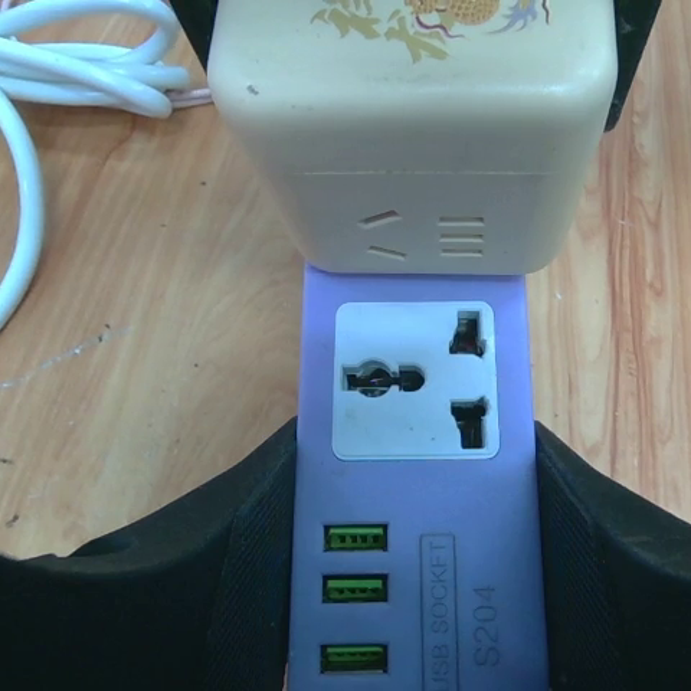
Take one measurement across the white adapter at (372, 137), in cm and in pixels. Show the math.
Physical size ~ 5.1 cm
Opposite edges: (236, 137), (599, 137)
Size in pixels = 599 - 236 = 363 px
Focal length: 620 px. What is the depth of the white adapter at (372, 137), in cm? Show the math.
Depth = focal length * physical size / size in pixels = 620 * 5.1 / 363 = 8.7 cm
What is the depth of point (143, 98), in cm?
21.0
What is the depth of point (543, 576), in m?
0.119
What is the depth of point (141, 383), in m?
0.186
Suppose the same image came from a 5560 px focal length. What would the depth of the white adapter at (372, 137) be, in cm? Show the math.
Depth = focal length * physical size / size in pixels = 5560 * 5.1 / 363 = 78.1 cm
